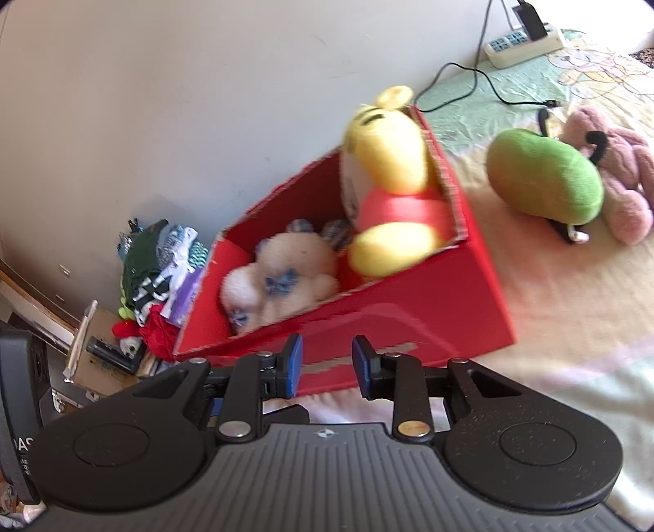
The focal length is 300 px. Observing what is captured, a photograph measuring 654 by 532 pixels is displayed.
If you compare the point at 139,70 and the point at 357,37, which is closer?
the point at 357,37

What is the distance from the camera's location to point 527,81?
0.34 m

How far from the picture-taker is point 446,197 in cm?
16.1

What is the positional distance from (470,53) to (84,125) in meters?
1.02

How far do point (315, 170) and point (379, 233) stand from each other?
0.612ft

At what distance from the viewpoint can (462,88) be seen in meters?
0.45

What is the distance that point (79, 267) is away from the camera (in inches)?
47.43

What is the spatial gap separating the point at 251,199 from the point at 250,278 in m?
0.55

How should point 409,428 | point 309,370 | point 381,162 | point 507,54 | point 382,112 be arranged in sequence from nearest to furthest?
point 409,428
point 381,162
point 382,112
point 309,370
point 507,54

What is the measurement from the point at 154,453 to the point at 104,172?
1.04 metres

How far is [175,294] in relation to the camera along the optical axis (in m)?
0.64

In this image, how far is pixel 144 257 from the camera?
701mm

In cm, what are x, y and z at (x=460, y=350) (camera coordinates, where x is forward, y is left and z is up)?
(20.0, -9.6, -6.2)

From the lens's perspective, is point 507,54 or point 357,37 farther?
point 357,37

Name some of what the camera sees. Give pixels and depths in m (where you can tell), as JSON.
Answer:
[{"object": "power strip", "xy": [527, 41], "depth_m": 0.335}, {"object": "pink plush", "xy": [625, 184]}, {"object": "green plush", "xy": [548, 175], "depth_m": 0.170}]

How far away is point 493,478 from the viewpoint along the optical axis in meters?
0.04

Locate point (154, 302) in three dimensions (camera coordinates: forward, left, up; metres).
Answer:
(0.714, 0.460, -0.098)

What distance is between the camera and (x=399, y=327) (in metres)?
0.18
